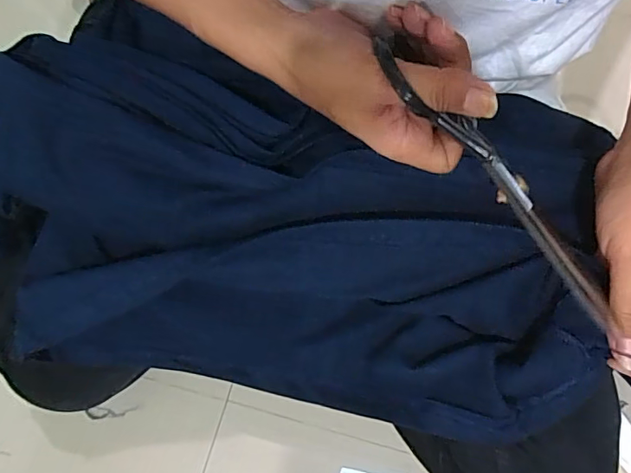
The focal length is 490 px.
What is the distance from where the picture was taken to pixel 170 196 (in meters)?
0.353

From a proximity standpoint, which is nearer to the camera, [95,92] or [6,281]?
[95,92]

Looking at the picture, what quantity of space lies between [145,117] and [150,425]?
33.6 centimetres

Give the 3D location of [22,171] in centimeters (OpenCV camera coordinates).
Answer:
(-20.8, -4.8, 37.5)

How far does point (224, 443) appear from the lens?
53.0cm

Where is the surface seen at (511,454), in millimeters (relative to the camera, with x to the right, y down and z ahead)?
(144, 158, 350)

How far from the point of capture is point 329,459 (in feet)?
1.670

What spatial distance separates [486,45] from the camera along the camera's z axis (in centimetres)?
30.4

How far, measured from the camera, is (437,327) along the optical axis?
1.193ft

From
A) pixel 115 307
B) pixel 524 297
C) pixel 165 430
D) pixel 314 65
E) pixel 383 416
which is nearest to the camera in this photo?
pixel 314 65

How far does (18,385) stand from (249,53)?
36.0 centimetres

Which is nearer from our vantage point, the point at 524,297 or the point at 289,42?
the point at 289,42

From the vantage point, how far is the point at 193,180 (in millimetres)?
353

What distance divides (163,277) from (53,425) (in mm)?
291

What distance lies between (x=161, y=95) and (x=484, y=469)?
363mm

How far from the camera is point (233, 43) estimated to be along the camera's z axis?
30.0cm

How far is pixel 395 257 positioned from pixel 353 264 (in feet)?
0.106

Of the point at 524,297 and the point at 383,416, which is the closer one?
the point at 524,297

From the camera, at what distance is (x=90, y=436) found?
1.790ft

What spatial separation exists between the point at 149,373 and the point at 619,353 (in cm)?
46.0

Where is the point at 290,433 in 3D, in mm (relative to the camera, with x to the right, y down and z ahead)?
(-23, 202, 522)

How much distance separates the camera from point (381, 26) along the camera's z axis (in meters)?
0.308

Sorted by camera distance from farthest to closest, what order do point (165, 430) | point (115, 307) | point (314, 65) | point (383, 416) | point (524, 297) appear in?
point (165, 430), point (383, 416), point (115, 307), point (524, 297), point (314, 65)
